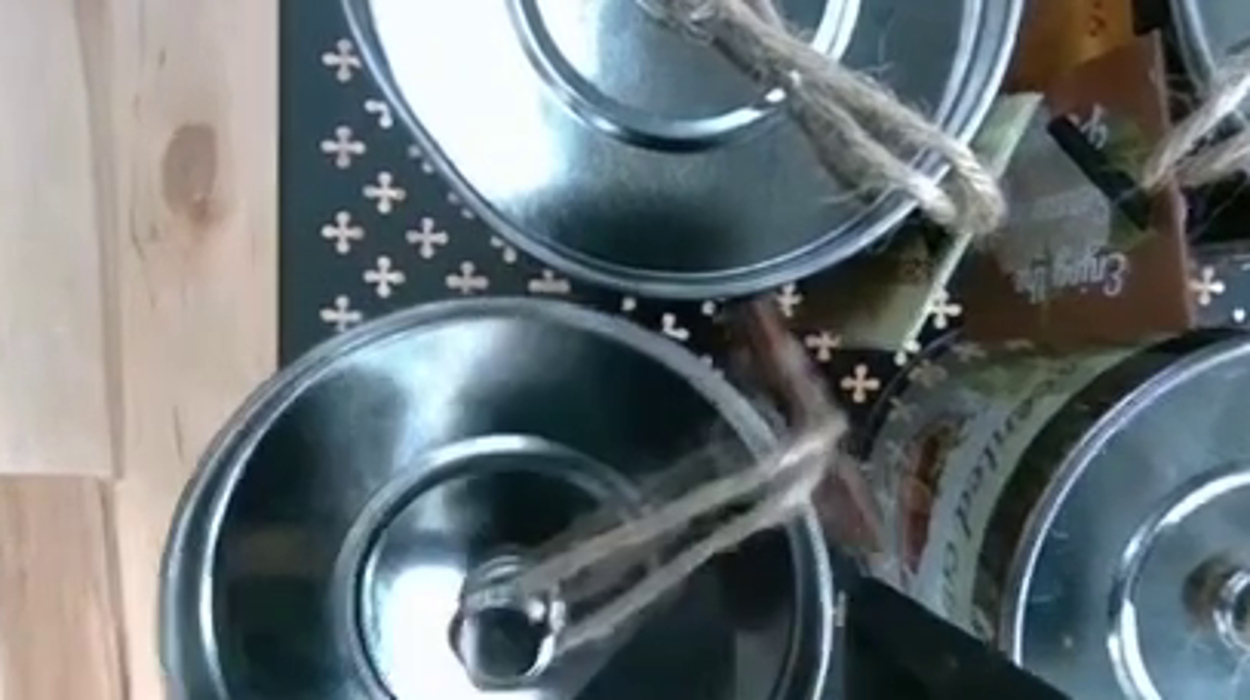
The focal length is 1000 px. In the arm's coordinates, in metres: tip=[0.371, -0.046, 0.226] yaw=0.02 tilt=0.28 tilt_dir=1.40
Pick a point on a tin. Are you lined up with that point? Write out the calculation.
Tin: pixel (363, 501)
Where the gripper would land: (702, 435)
Gap right in the picture ≈ -0.052 m
Gap up in the picture ≈ 0.010 m (measured parallel to the ground, though from here the point appears below the landing spot)
Picture right, in the arm's axes = (cos(yaw), sin(yaw)) = (cos(0.02), sin(0.02)) = (1.000, 0.020)
Picture up, in the arm's axes = (-sin(yaw), cos(yaw)) = (-0.020, 1.000)
Move = gap right * picture right + gap up * picture up = -0.052 * (1.000, 0.020) + 0.010 * (-0.020, 1.000) = (-0.052, 0.009) m
Target = tip + move = (0.371, -0.046) + (-0.052, 0.009) = (0.319, -0.037) m
Distance to move = sqrt((-0.052)^2 + 0.009^2) = 0.053 m
Lined up (within 0.02 m)? 0.053 >= 0.02, so no
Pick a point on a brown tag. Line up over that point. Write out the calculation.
Brown tag: pixel (1073, 283)
Where the gripper would land: (702, 435)
Gap right in the picture ≈ 0.043 m
Gap up in the picture ≈ 0.038 m
Picture right, in the arm's axes = (cos(yaw), sin(yaw)) = (cos(0.02), sin(0.02)) = (1.000, 0.020)
Picture up, in the arm's axes = (-sin(yaw), cos(yaw)) = (-0.020, 1.000)
Move = gap right * picture right + gap up * picture up = 0.043 * (1.000, 0.020) + 0.038 * (-0.020, 1.000) = (0.042, 0.039) m
Target = tip + move = (0.371, -0.046) + (0.042, 0.039) = (0.413, -0.007) m
Distance to move = sqrt(0.042^2 + 0.039^2) = 0.057 m
Already lined up (within 0.02 m)? 0.057 >= 0.02, so no
